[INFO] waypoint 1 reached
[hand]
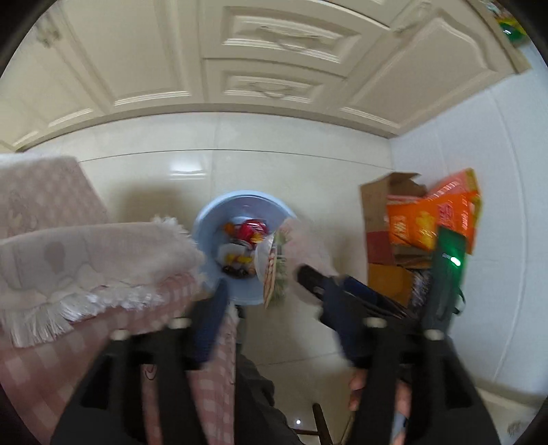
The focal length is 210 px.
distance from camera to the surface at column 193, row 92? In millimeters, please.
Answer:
539 mm.
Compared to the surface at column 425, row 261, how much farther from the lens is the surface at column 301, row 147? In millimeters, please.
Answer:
175 mm.
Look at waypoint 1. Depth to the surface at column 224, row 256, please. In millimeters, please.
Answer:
643 mm.
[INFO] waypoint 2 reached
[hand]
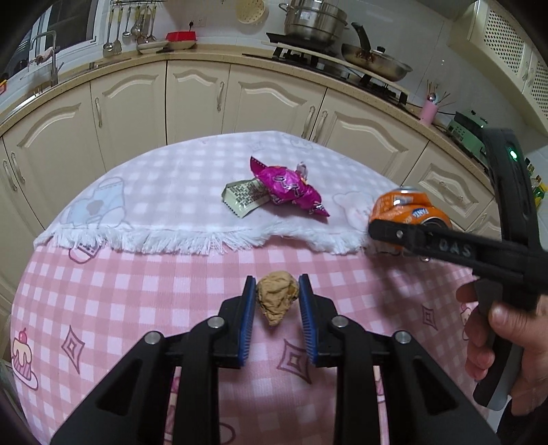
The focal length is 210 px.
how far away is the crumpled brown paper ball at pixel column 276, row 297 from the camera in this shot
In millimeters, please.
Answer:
114 mm.
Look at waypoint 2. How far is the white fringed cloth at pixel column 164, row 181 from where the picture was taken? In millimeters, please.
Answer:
195 mm.
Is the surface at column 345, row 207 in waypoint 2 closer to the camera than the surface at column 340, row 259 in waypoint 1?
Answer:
Yes.
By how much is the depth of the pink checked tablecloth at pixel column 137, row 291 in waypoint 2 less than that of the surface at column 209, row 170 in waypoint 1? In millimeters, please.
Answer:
574 mm.
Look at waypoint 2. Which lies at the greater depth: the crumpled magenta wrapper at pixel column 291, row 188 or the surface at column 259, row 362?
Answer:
The crumpled magenta wrapper at pixel column 291, row 188.
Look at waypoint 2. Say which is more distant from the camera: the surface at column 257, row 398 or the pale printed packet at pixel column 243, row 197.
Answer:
The pale printed packet at pixel column 243, row 197.
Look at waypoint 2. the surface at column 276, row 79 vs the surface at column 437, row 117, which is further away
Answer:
The surface at column 437, row 117.
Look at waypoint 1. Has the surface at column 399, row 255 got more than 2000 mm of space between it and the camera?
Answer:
No.
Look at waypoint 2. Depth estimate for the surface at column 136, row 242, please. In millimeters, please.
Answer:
143 mm.
